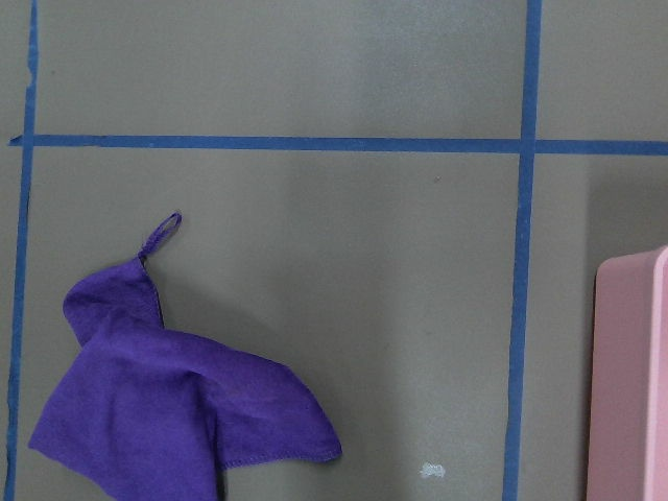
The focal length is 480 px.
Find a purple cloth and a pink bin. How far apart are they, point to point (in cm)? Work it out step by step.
Purple cloth: at (159, 407), depth ≈ 34.8 cm
Pink bin: at (629, 385), depth ≈ 26.4 cm
Gap in the image plane ≈ 29.1 cm
Depth gap = 34.8 - 26.4 = 8.4 cm
Total distance = √(gap in the image plane² + depth gap²) = √(29.1² + 8.4²) = 30.3 cm
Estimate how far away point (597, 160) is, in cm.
33.8
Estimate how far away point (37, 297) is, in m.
0.408
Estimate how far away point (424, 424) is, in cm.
35.6
